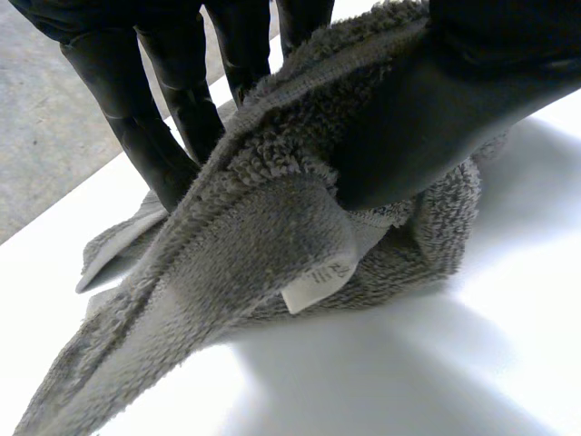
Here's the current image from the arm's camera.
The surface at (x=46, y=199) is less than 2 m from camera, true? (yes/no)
Yes.
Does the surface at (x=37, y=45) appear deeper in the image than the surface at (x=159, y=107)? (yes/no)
No.
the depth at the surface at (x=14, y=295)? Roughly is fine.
About 0.48 m.
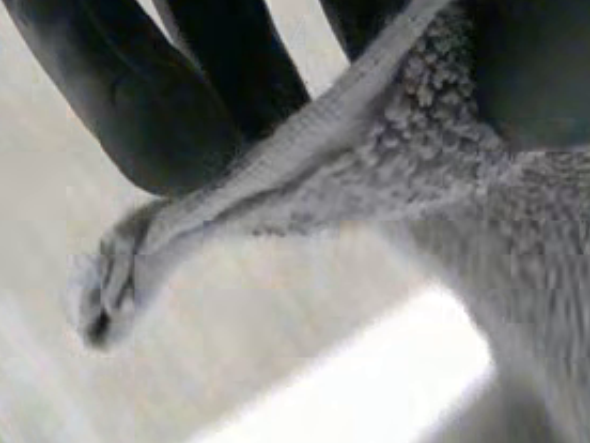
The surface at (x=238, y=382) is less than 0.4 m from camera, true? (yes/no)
No.
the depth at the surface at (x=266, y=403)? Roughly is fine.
About 0.70 m.
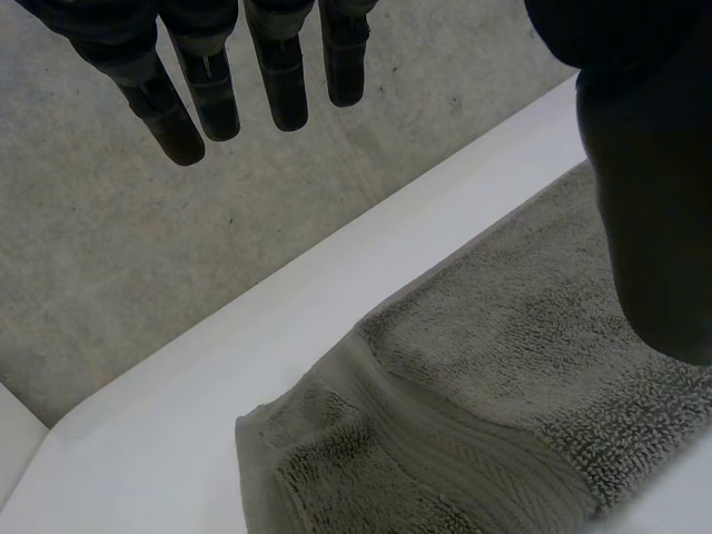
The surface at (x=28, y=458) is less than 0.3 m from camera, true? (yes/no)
No.
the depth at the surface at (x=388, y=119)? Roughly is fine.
About 0.70 m.
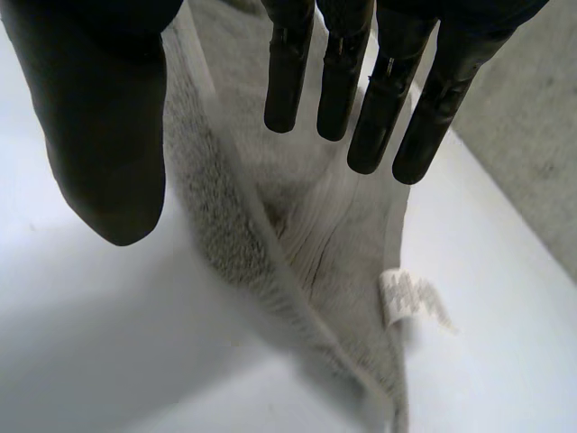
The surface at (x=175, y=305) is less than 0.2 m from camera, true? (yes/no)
No.
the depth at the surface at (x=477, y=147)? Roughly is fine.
About 0.63 m.
